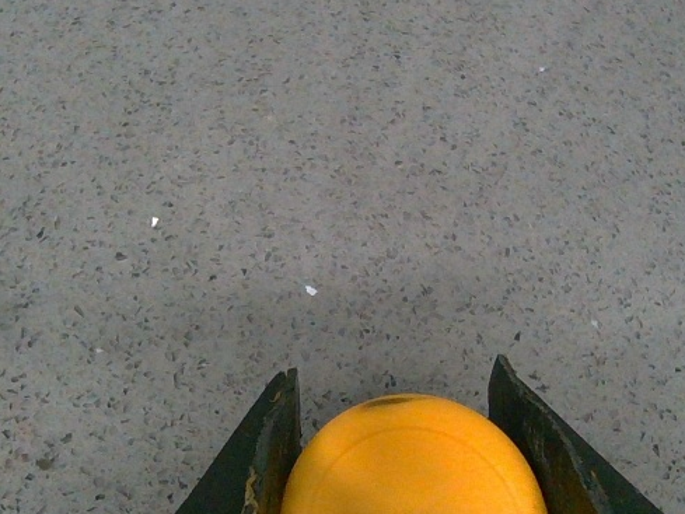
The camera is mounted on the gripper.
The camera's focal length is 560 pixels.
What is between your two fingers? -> A smooth, rounded orange object is between your two fingers.
How far does pixel column 62, row 325 lie from the point of view of this shot? I need it in centimetres. -> 16.7 cm
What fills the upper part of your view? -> It is a flat grey surface with dark speckles.
Less than 14 cm between the lens and the point @ column 415, row 496? -> yes
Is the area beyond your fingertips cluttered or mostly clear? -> It is mostly clear, with only a few tiny pale flecks.
Report the point-to-point distance between the point @ column 415, row 496 and pixel column 62, row 325. I need it in centimetres. -> 13.2 cm
Need the camera-distance difference: pixel column 556, row 371 minus pixel column 521, row 390. I need it in centimetres. -> 9.3 cm
